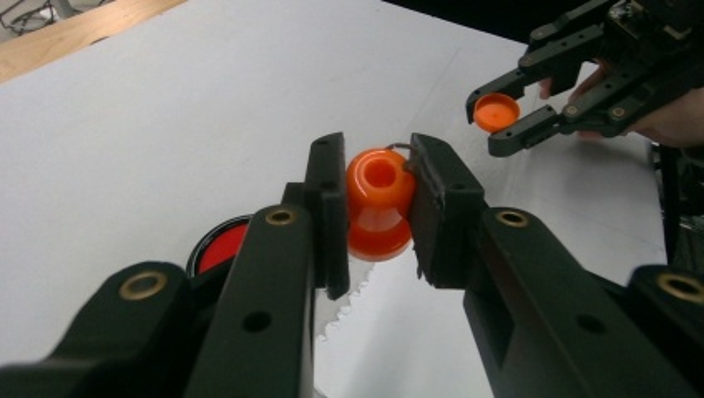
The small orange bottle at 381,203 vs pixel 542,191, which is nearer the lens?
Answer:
The small orange bottle at 381,203.
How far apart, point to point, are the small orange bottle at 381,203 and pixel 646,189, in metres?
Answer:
About 0.295 metres.
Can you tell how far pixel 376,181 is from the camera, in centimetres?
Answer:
About 10.1 centimetres.
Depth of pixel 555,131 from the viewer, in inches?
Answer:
About 8.4 inches.
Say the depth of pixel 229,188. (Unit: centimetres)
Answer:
About 23.9 centimetres.
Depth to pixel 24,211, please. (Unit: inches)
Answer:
About 8.3 inches.
